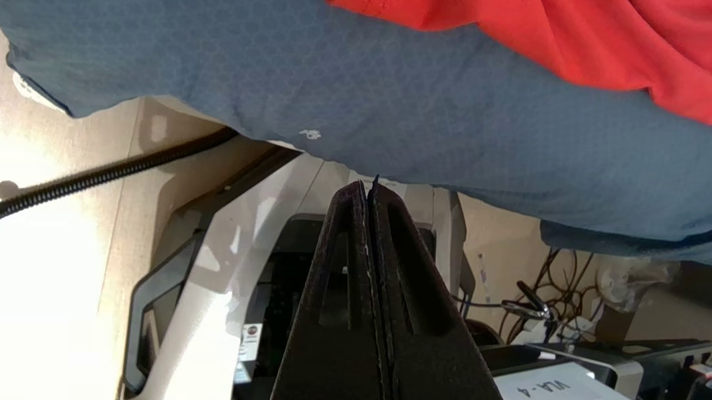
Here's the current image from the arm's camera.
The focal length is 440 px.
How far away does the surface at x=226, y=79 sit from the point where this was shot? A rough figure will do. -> 0.21 m or so.
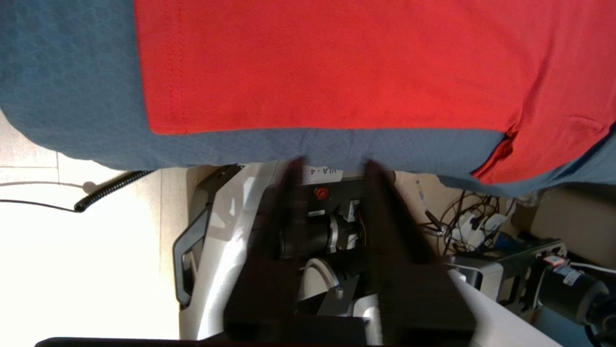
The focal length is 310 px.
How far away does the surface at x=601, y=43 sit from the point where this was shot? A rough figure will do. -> 0.37 m or so.
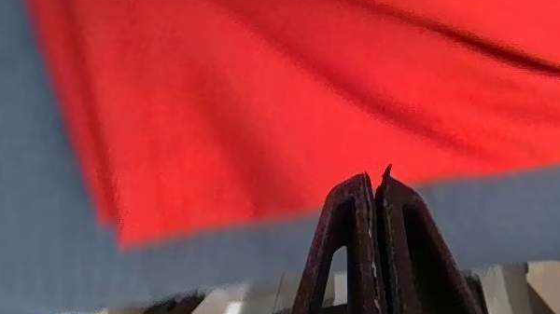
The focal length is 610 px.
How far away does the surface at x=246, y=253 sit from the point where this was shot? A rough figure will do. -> 0.23 m or so.
